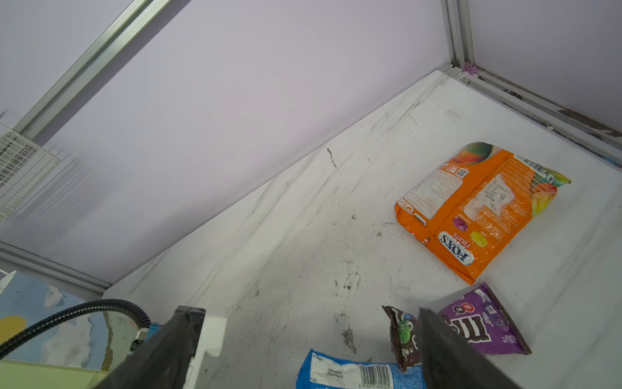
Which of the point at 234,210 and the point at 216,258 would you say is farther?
the point at 234,210

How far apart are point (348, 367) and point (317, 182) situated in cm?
32.3

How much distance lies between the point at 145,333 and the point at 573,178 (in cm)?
48.5

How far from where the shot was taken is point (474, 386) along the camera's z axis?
0.067 metres

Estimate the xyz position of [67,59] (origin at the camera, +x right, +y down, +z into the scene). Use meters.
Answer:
(-0.426, -0.221, 0.393)

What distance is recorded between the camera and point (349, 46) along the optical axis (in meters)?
0.477

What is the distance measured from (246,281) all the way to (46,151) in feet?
1.540

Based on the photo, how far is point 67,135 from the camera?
0.475m

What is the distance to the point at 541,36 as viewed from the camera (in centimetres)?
35.5

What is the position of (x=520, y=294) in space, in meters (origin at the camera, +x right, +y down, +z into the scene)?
(0.214, 0.096, 0.263)

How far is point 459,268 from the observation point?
0.298 m

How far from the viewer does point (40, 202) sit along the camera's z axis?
0.563m

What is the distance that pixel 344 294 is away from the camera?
35.6cm

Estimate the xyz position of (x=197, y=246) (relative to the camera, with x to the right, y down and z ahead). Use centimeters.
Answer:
(-29.5, 12.6, 61.7)

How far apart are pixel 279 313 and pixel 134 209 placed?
19.80 inches

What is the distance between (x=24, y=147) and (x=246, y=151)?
1.399 feet

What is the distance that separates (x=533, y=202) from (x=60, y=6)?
2.295 ft

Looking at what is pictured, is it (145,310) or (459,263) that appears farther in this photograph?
(145,310)

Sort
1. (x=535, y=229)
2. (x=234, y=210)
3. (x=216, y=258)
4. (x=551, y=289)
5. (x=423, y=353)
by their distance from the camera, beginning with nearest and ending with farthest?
(x=423, y=353) → (x=551, y=289) → (x=535, y=229) → (x=216, y=258) → (x=234, y=210)

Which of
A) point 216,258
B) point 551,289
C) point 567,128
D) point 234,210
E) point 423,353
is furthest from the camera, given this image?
point 234,210

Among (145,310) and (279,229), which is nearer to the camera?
(279,229)

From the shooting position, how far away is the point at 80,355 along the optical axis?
335 millimetres

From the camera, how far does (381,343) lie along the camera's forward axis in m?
0.300
